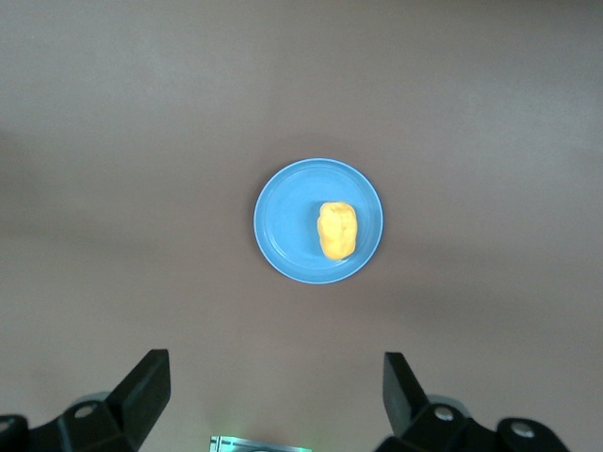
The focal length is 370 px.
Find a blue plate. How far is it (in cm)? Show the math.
Location: (292, 198)
Endpoints: (254, 221), (382, 221)
Size in the image = 382 − 254 = 128 px
Physical size ≈ 19.8 cm
Distance = focal length × physical size / size in the image = 370 × 19.8 / 128 = 57.2 cm
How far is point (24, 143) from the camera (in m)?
0.56
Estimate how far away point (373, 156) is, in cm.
55.7
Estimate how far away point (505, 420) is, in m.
0.10
